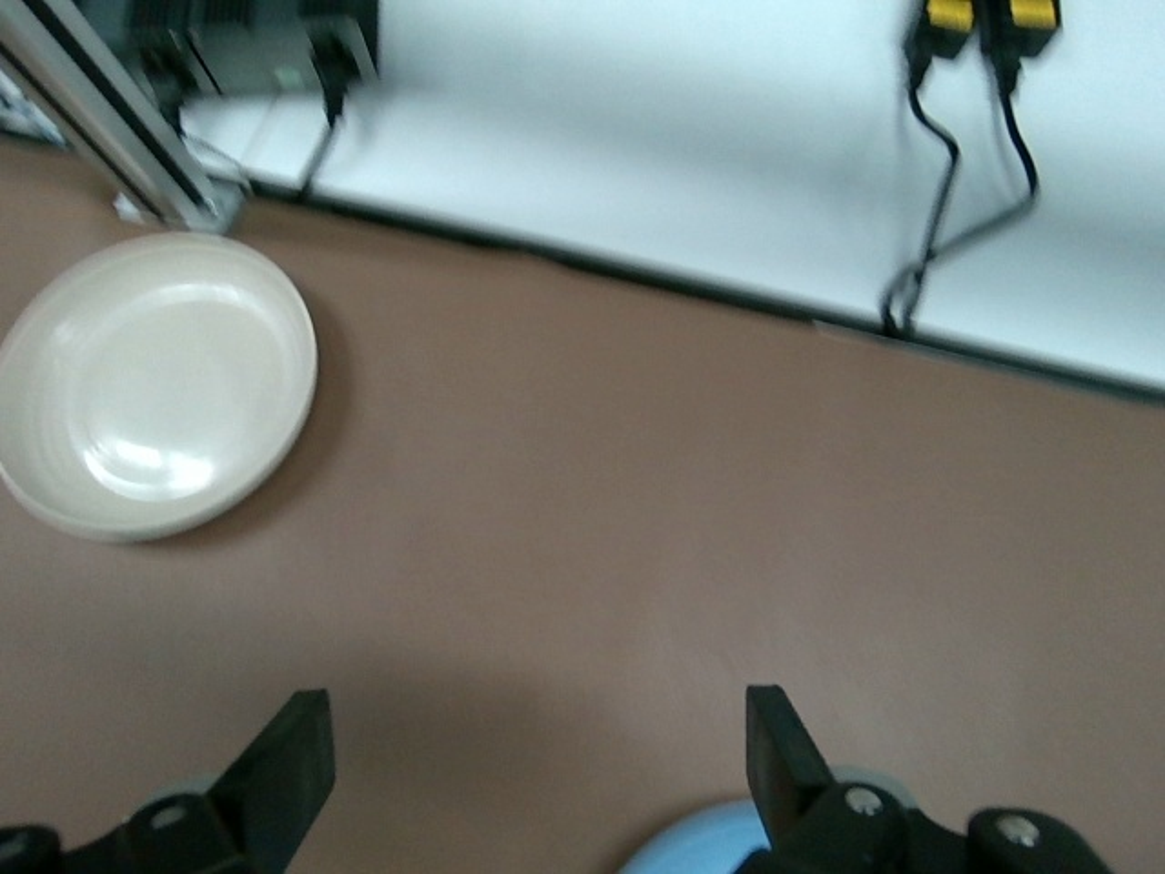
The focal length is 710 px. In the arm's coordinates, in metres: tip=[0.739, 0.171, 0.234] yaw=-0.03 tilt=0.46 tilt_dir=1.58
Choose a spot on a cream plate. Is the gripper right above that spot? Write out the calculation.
Cream plate: at (159, 368)
Spot straight below the gripper: (573, 692)
Offset right in the image ≈ -0.266 m
Offset up in the image ≈ 0.200 m
Image right, in the arm's axes = (cos(yaw), sin(yaw)) = (cos(-0.03), sin(-0.03)) = (1.000, -0.030)
Image up, in the arm's axes = (-sin(yaw), cos(yaw)) = (0.030, 1.000)
Move = offset right × image right + offset up × image up = -0.266 × (1.000, -0.030) + 0.200 × (0.030, 1.000) = (-0.260, 0.208) m
New position = tip + move = (0.739, 0.171) + (-0.260, 0.208) = (0.479, 0.379) m
Distance to move = √((-0.260)² + 0.208²) = 0.333 m
Lined up (within 0.02 m)? 0.333 ≥ 0.02, so no
